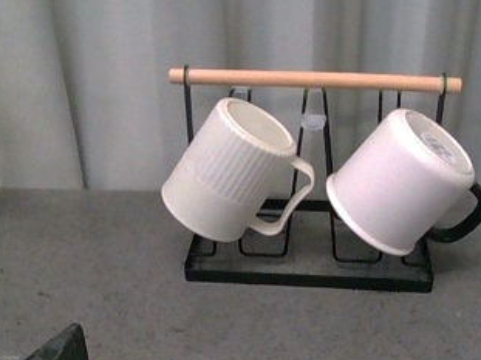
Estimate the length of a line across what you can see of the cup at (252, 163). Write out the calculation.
Real size ≈ 11.6 cm
Edge pixels: (205, 237), (279, 122)
Size in pixels = √((279 − 205)² + (237 − 122)²) = 137 px
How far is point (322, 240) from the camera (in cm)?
61.7
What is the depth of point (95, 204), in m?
0.68
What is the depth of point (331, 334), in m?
0.51
